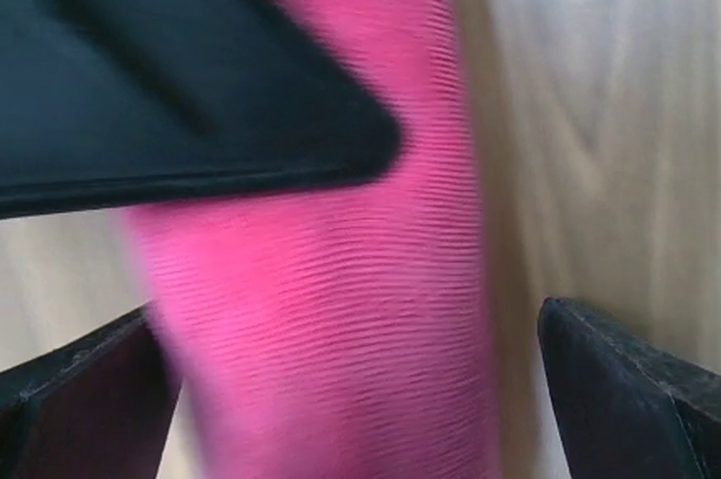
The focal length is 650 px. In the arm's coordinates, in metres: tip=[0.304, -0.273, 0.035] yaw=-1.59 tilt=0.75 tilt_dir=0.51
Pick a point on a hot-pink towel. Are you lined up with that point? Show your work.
Hot-pink towel: pixel (319, 316)
Spot straight below the gripper: (363, 309)
Offset right in the image ≈ 0.009 m (as if seen from straight overhead; perspective puts the point's pixel left of the landing spot)
Offset up in the image ≈ 0.012 m
Image right, in the arm's axes = (cos(yaw), sin(yaw)) = (cos(-1.59), sin(-1.59)) = (-0.019, -1.000)
Image up, in the arm's axes = (-sin(yaw), cos(yaw)) = (1.000, -0.019)
Move = offset right × image right + offset up × image up = 0.009 × (-0.019, -1.000) + 0.012 × (1.000, -0.019) = (0.012, -0.009) m
Target = tip + move = (0.304, -0.273) + (0.012, -0.009) = (0.316, -0.282) m
Distance to move = √(0.012² + (-0.009)²) = 0.015 m
Lined up (within 0.02 m)? 0.015 < 0.02, so yes
